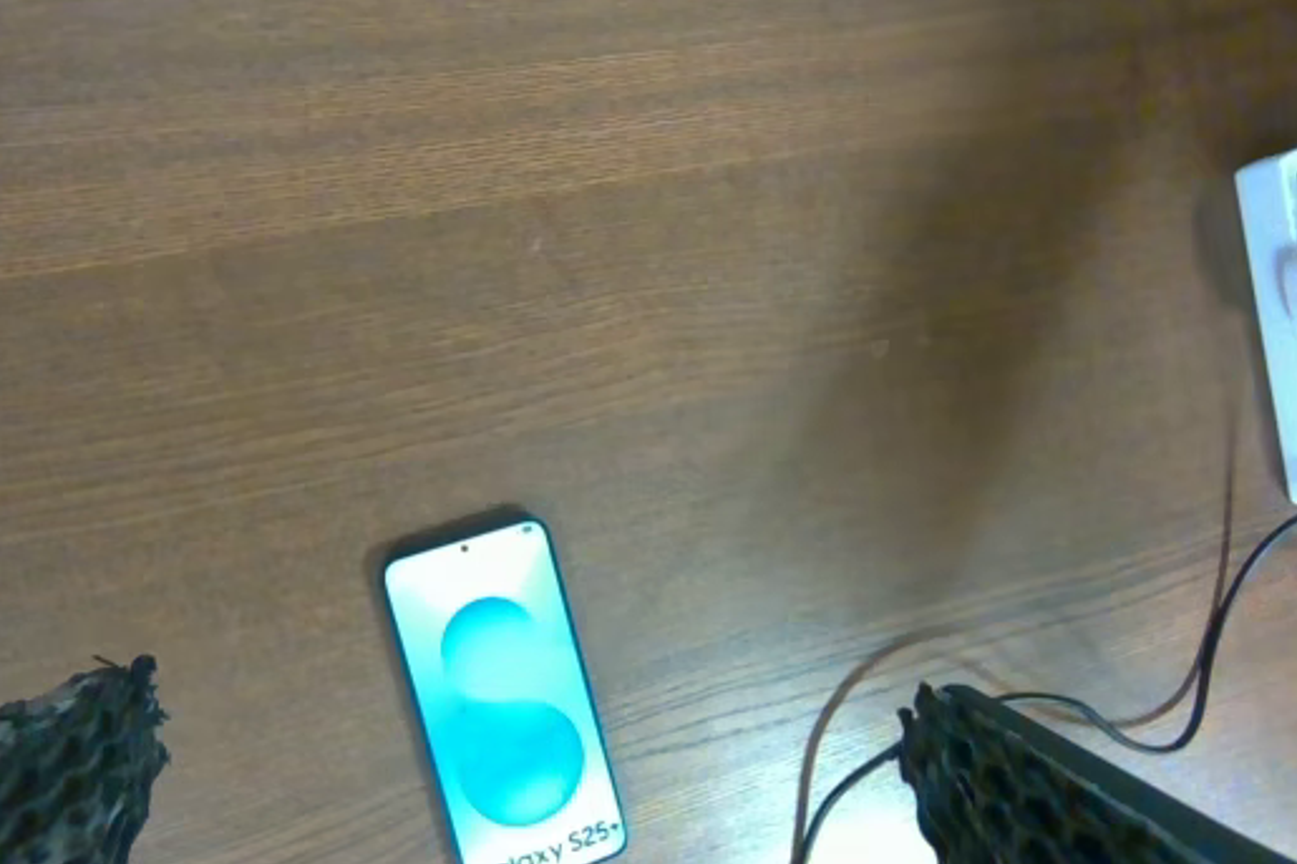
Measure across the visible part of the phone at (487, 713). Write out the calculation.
Real size ≈ 7.3 cm
Edge pixels: (425, 730), (588, 686)
Size in pixels = sqrt((588 - 425)^2 + (730 - 686)^2) = 169 px
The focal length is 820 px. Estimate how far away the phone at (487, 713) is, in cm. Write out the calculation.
Depth = focal length * real size / size in pixels = 820 * 7.3 / 169 = 35.4 cm
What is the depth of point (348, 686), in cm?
34.5
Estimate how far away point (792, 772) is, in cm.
39.6
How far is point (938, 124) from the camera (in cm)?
42.8
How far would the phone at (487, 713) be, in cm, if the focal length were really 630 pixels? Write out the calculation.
Depth = focal length * real size / size in pixels = 630 * 7.3 / 169 = 27.2 cm
